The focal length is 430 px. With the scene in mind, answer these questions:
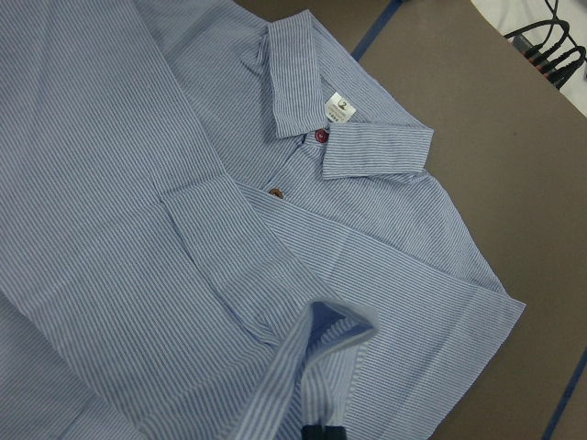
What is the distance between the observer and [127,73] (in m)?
0.34

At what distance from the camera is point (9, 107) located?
31.7cm

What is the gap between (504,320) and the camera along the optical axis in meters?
0.42

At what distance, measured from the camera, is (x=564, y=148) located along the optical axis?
0.47 metres

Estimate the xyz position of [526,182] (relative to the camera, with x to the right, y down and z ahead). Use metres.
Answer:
(0.247, -0.042, 0.452)

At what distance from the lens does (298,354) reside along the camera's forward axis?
0.582 ft

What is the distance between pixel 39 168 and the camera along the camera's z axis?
32.0 centimetres

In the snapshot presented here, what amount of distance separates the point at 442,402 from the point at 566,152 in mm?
303

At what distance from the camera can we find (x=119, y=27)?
342 mm

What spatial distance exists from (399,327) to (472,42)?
0.985 feet

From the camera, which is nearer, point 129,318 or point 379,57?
point 129,318

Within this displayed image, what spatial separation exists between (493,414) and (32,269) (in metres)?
0.44

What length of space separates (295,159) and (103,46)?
0.18 metres

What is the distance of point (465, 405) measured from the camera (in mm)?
419

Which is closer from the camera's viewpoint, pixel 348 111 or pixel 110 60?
pixel 110 60

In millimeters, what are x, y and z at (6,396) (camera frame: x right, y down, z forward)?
(-209, 126, 308)

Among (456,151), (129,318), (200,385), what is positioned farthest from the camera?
(456,151)
